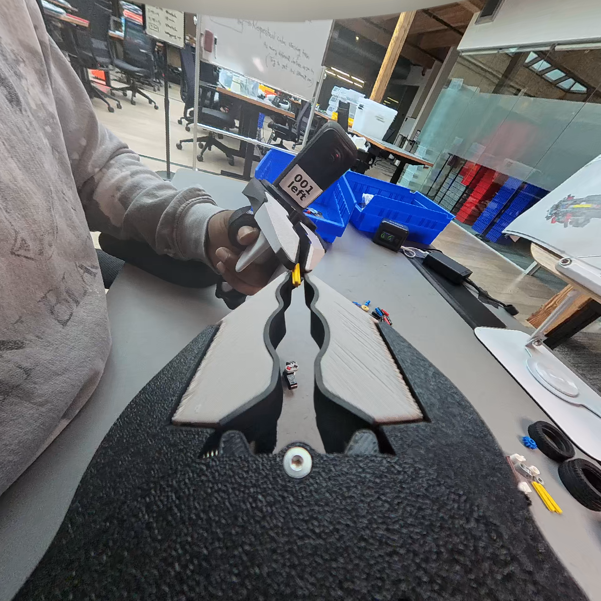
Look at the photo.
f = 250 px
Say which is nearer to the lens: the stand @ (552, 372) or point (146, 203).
point (146, 203)
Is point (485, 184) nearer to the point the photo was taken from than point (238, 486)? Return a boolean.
false
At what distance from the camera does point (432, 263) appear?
0.642m
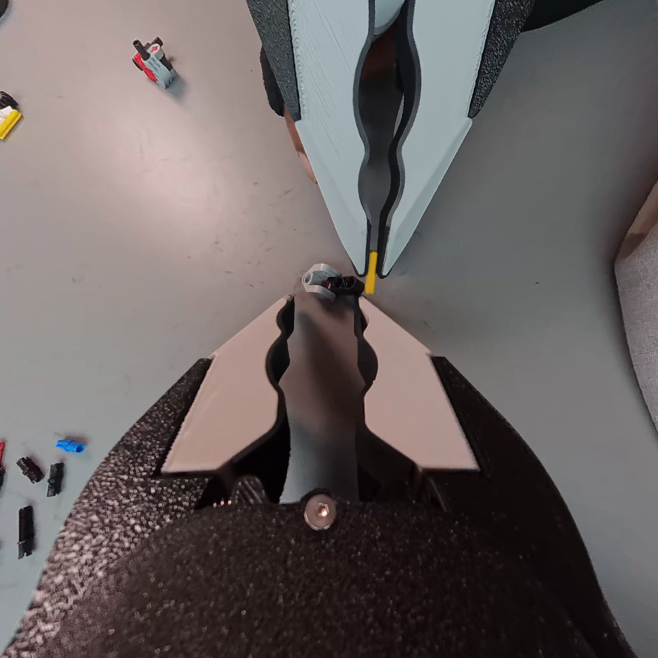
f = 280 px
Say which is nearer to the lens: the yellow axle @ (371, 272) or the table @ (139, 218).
the yellow axle
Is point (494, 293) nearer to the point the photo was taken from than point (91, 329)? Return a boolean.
true
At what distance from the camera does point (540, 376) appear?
0.137m
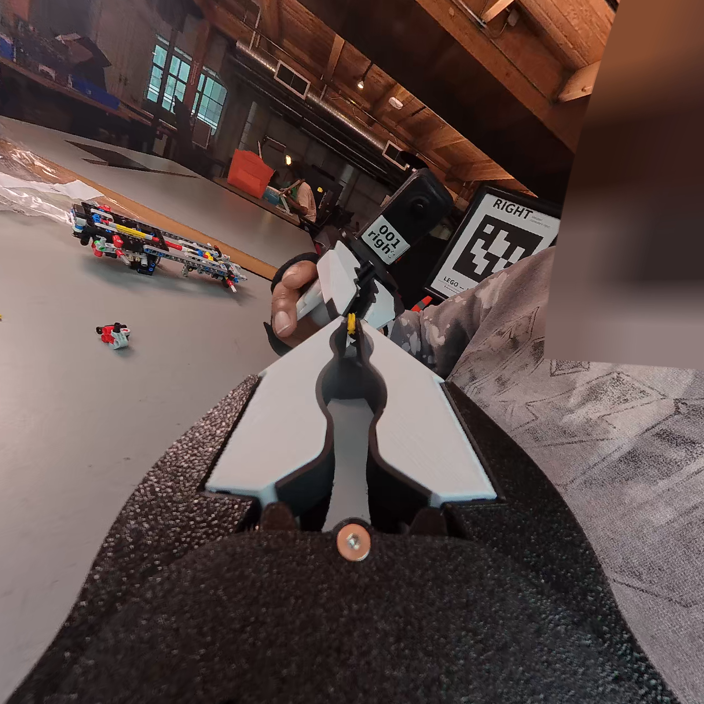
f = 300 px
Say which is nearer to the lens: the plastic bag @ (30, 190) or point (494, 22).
the plastic bag @ (30, 190)
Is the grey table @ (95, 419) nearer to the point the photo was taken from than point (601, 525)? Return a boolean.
false
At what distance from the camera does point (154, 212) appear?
0.582m
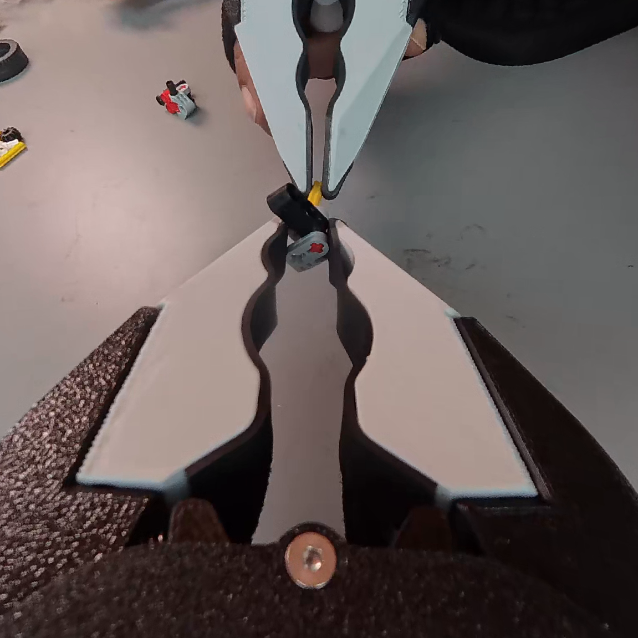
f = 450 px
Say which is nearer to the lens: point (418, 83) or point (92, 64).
point (418, 83)
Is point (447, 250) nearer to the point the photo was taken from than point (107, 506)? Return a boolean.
false
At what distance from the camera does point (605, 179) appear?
0.225m
